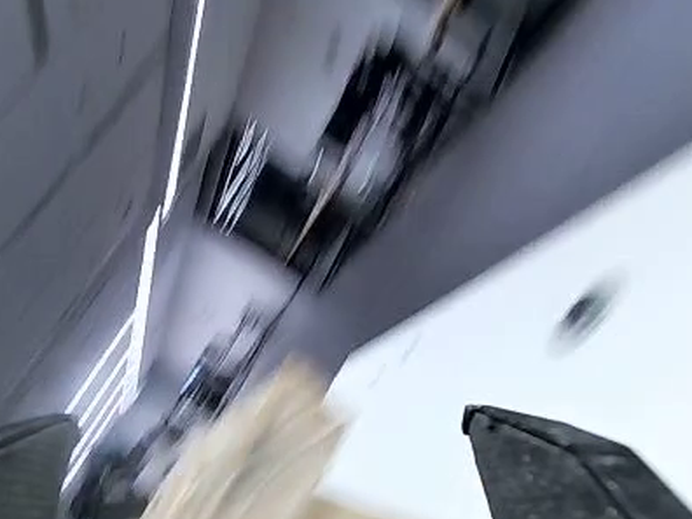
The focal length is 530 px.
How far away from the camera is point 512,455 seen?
0.08m

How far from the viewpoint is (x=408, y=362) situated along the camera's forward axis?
2.480 ft

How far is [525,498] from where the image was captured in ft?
0.26

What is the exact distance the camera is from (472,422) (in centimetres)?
9.9

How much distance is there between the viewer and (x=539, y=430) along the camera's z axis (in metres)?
0.08

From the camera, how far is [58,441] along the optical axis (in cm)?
8.3

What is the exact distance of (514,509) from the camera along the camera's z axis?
81mm
